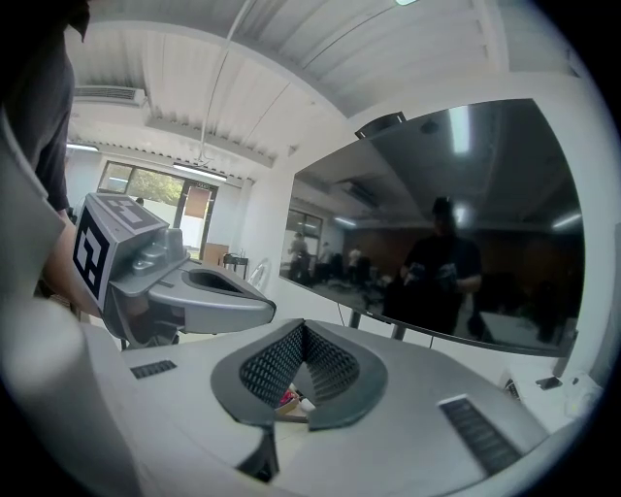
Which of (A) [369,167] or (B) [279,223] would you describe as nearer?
(A) [369,167]

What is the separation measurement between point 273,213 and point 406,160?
2025 millimetres

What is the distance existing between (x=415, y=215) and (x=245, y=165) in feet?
10.891

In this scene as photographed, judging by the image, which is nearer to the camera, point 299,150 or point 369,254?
point 369,254

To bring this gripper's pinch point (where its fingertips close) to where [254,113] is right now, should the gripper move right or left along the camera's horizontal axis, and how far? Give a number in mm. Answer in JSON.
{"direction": "left", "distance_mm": 684}

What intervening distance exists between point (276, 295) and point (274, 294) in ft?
0.160

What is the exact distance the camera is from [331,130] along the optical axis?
59.18 inches

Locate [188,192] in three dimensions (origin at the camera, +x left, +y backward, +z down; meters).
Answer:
(2.908, -2.848, -1.277)

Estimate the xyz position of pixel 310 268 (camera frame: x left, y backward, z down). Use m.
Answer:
(-0.003, -0.671, 0.105)

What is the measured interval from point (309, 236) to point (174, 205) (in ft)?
12.656

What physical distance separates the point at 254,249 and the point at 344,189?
88.46 inches

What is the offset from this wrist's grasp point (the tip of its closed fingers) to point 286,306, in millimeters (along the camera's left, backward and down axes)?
(256, -1519, 652)

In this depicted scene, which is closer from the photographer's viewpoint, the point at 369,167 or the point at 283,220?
the point at 369,167

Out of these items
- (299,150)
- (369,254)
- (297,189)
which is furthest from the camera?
(299,150)

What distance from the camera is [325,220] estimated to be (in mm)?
645

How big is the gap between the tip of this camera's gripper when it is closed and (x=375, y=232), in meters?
0.428

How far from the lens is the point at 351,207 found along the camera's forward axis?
1.795 ft

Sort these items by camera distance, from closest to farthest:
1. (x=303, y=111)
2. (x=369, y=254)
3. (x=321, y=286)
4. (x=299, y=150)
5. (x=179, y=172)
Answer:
(x=369, y=254), (x=321, y=286), (x=303, y=111), (x=299, y=150), (x=179, y=172)

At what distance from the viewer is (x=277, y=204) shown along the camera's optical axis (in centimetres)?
216.3

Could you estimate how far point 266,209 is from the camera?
242.7 centimetres

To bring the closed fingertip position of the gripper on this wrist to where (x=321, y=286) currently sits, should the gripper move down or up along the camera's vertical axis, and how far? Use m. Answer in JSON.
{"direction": "down", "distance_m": 0.119}

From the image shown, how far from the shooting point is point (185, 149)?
198.8 cm

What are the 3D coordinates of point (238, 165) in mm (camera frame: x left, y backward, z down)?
(1530, -2757, -1724)

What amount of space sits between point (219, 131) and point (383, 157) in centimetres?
254.5

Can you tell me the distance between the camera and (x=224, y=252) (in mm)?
3291

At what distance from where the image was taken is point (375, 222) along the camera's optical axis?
0.465 metres

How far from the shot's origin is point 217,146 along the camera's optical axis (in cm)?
188.1
